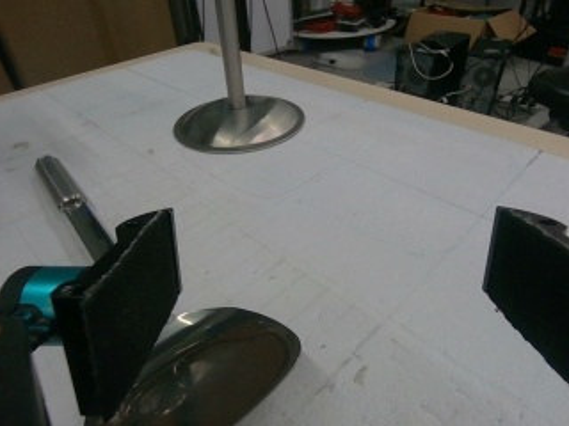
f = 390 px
Range to the spot at pixel (322, 22)? [millimeters]
2880
Range to the spot at pixel (283, 371)? [millimeters]
197
Range to the spot at pixel (296, 393)? [millimeters]
190
Range to the spot at pixel (443, 350)? [millimeters]
203
